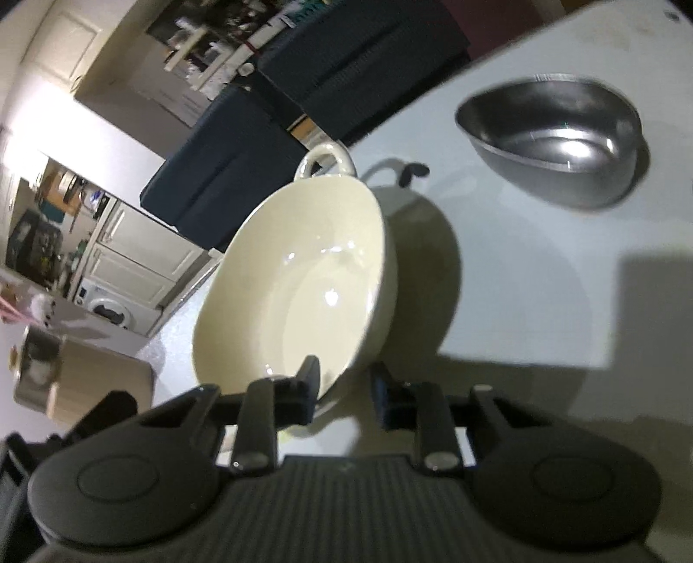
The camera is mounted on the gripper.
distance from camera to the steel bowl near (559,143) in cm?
17.0
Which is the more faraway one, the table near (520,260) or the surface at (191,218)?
surface at (191,218)
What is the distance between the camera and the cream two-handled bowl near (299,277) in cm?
26.0
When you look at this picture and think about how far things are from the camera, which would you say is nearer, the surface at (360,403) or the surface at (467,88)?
surface at (360,403)
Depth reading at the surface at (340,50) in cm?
48.9
